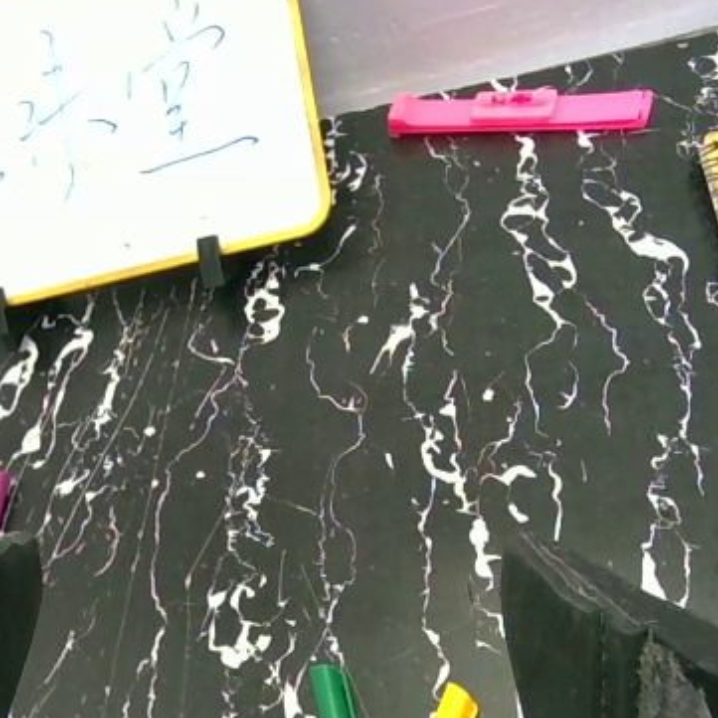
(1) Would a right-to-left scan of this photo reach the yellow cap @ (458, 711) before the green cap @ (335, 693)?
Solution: yes
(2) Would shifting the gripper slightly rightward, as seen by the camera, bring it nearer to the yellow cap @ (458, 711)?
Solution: yes
